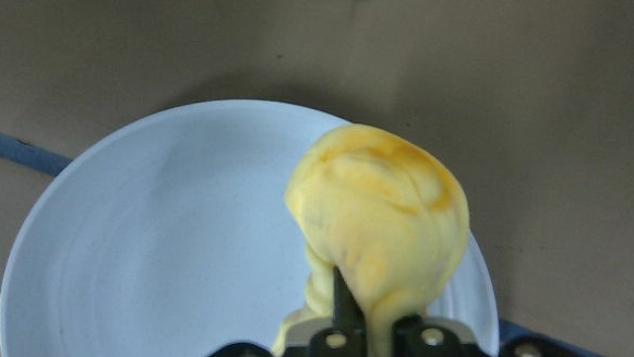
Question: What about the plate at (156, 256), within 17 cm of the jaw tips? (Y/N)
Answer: Y

